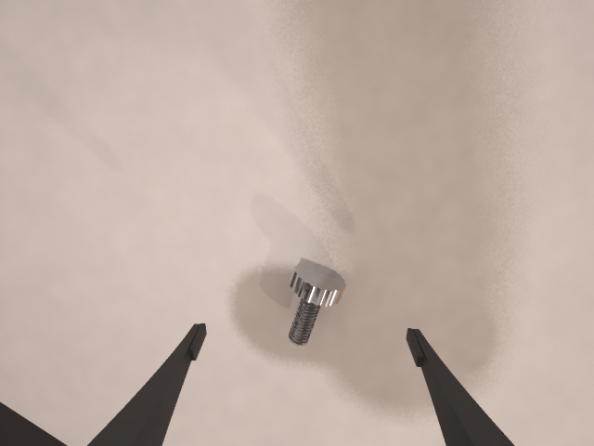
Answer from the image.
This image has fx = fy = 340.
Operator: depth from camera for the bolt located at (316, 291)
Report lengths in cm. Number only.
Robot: 17.0
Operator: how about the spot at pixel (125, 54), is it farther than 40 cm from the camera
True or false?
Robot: false
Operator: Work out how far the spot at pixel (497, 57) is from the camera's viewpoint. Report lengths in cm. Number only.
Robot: 15.2
